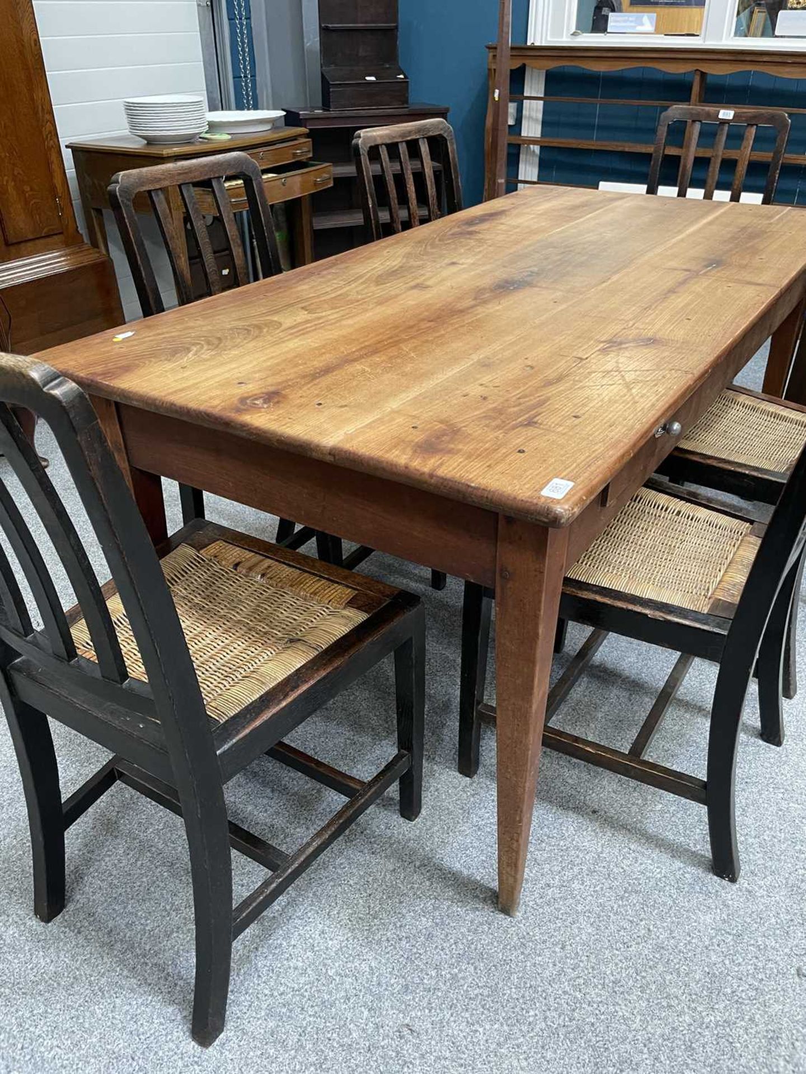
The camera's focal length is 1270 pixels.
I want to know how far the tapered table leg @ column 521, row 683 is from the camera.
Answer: around 200.8 cm
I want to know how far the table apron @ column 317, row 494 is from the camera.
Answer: around 206.4 cm
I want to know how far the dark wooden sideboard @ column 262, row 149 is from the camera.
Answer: around 425.8 cm
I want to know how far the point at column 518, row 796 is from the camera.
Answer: around 211.9 cm
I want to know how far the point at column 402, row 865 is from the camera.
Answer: around 234.2 cm
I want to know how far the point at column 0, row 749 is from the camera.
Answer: around 256.8 cm
